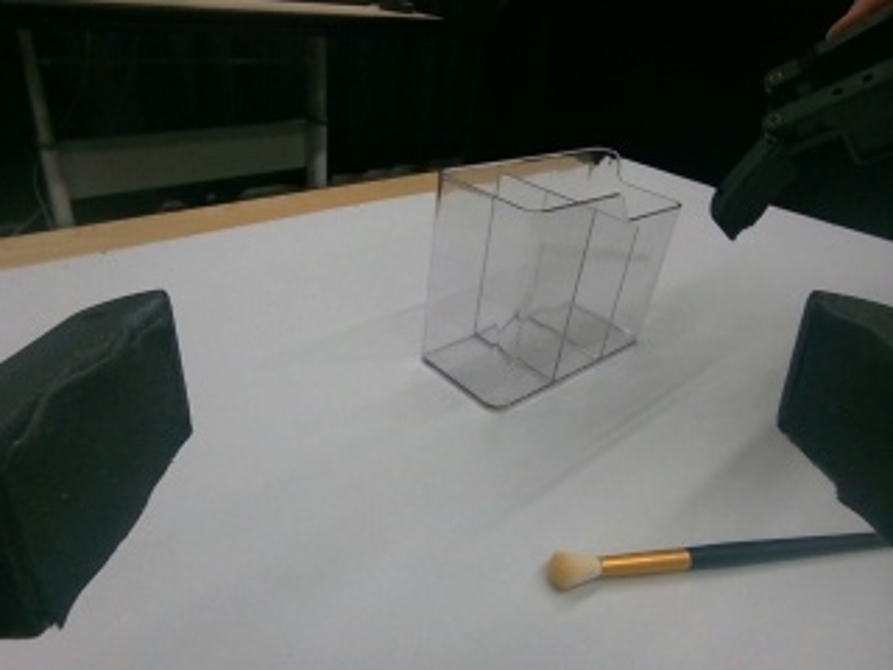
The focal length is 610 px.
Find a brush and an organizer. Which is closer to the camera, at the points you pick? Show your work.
Brush: pixel (573, 568), depth: about 20.9 cm
Organizer: pixel (551, 230), depth: about 25.1 cm
Comparison: 20.9 < 25.1
Closer to the camera: brush
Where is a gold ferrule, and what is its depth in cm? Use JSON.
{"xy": [668, 559], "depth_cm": 21.8}
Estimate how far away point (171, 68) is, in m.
1.560
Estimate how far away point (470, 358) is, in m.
0.303
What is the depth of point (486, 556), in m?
0.220
